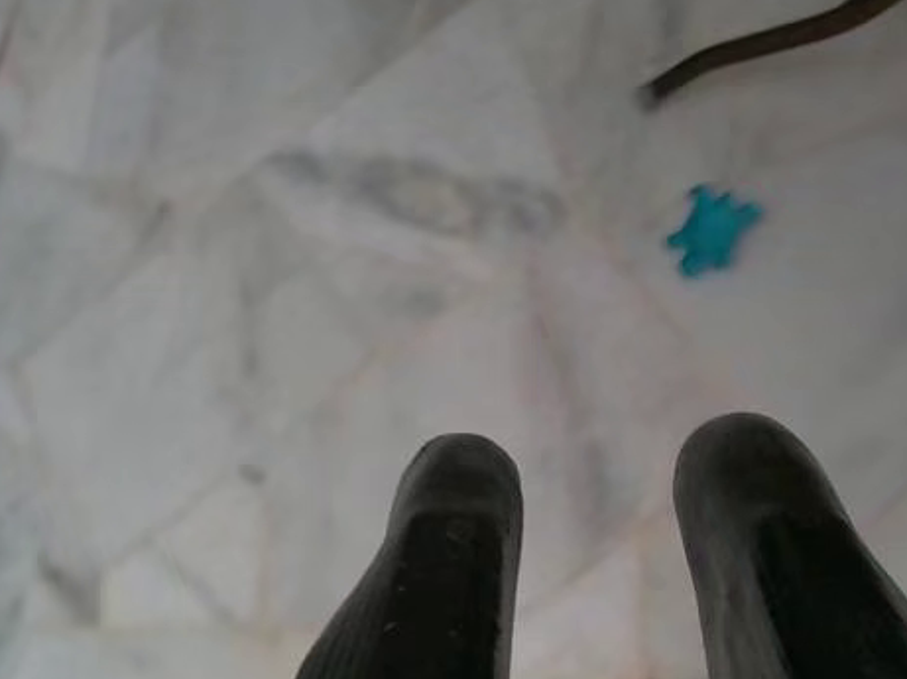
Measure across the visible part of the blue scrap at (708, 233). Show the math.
True size: about 6.2 cm
Edges: (682, 222), (739, 248)
Size in the image = sqrt((739 - 682)^2 + (248 - 222)^2) = 63 px
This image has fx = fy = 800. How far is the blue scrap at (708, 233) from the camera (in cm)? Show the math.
Distance from the camera = focal length * true size / size in the image = 800 * 6.2 / 63 = 78.7 cm
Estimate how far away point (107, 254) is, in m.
0.971
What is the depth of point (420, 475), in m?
0.093
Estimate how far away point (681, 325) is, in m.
0.760
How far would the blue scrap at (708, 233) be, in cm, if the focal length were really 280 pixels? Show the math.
Distance from the camera = focal length * true size / size in the image = 280 * 6.2 / 63 = 27.6 cm
